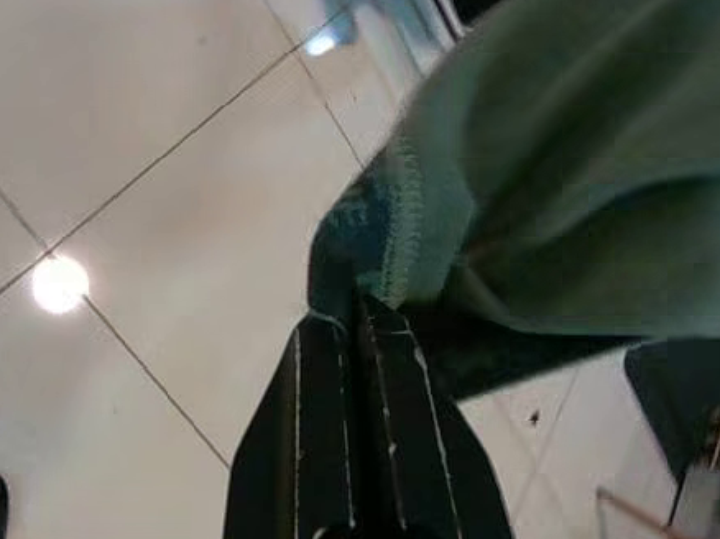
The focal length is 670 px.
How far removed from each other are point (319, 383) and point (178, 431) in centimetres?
87.4

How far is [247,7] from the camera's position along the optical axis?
0.968 m

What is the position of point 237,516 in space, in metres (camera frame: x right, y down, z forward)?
(-0.013, 0.026, 0.070)

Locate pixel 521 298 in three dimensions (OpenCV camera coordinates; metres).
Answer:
(0.027, 0.005, 0.116)

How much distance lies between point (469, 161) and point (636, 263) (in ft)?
0.106

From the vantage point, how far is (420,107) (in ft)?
0.385

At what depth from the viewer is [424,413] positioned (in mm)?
80

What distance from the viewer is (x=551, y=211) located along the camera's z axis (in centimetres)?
11.5

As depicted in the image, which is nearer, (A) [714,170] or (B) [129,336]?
(A) [714,170]

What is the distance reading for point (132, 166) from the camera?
84.2 cm

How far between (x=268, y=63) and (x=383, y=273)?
95.5cm

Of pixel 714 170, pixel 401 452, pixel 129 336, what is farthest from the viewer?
pixel 129 336

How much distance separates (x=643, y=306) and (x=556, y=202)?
0.023 metres

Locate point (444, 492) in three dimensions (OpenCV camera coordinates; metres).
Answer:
(0.009, 0.023, 0.072)

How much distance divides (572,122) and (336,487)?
76 millimetres

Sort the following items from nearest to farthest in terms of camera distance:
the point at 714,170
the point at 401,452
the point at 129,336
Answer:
the point at 401,452
the point at 714,170
the point at 129,336

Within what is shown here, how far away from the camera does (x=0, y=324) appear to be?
2.375 feet

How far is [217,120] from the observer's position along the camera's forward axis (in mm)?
935

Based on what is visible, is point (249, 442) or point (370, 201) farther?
point (370, 201)

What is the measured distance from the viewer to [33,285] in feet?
2.463

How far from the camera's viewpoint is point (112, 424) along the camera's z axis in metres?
0.823

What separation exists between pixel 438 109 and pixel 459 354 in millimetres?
43

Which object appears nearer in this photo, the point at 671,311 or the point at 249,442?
the point at 249,442
